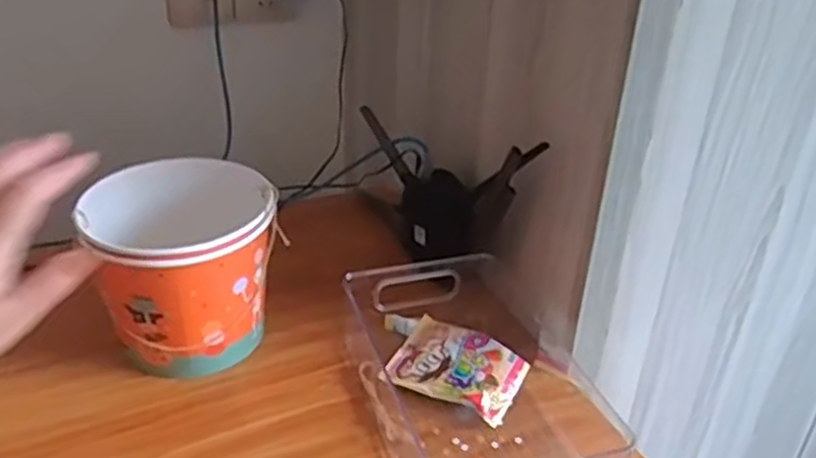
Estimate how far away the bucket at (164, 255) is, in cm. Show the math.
Edges: (177, 157), (177, 377)
Physical size ≈ 20.2 cm
Size in the image = 377 − 157 = 220 px
Focal length ≈ 740 px
Depth = focal length × physical size / size in the image = 740 × 20.2 / 220 = 67.9 cm
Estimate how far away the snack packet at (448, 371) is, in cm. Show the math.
Edges: (385, 322), (523, 383)
Physical size ≈ 13.4 cm
Size in the image = √((523 − 385)² + (383 − 322)²) = 151 px
Depth = focal length × physical size / size in the image = 740 × 13.4 / 151 = 65.7 cm
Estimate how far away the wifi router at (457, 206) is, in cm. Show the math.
Edges: (379, 143), (549, 143)
Physical size ≈ 18.2 cm
Size in the image = 549 − 379 = 170 px
Depth = focal length × physical size / size in the image = 740 × 18.2 / 170 = 79.2 cm
